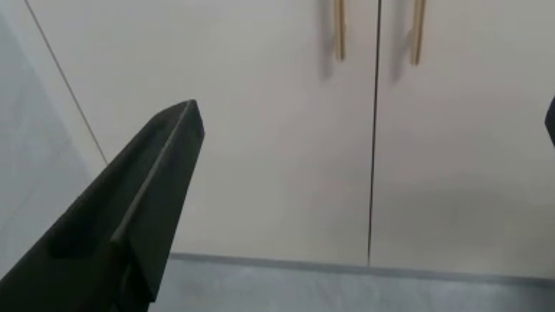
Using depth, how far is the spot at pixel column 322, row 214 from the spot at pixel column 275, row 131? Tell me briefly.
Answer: Around 174mm, point to point.
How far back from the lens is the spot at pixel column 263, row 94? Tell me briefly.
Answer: 544mm.
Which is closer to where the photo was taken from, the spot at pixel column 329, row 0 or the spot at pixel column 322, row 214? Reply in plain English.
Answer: The spot at pixel column 329, row 0, by the look of it.
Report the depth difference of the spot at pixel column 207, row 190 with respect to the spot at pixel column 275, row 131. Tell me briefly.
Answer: Roughly 111mm farther from the camera.
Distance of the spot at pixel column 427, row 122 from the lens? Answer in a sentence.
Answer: It's 529mm away.
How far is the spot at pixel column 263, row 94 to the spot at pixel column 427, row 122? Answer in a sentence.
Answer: My estimate is 194mm.
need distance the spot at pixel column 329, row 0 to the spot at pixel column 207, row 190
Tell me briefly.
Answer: 358mm or so.
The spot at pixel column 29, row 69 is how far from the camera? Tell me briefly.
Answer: 579mm or so.
